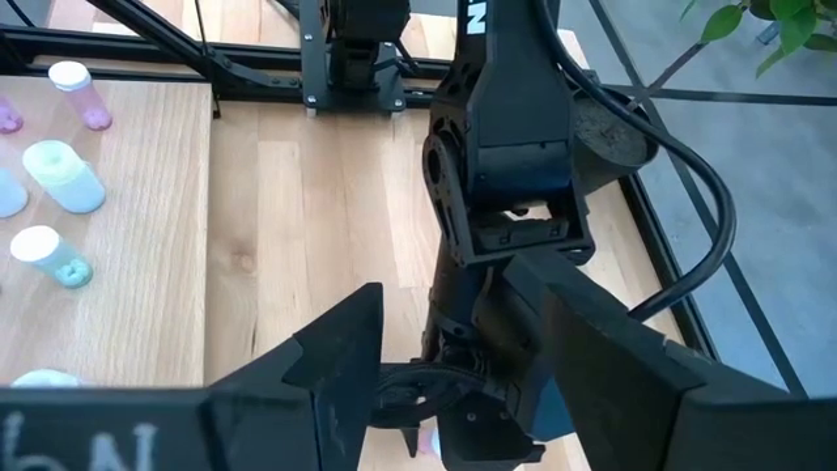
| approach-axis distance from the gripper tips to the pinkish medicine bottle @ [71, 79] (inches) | 11.0 |
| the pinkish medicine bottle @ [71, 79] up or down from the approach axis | up |
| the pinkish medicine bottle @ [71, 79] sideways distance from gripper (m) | left 0.309 |
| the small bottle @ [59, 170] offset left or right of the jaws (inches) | left 11.4 |
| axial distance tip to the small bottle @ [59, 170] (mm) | 217 |
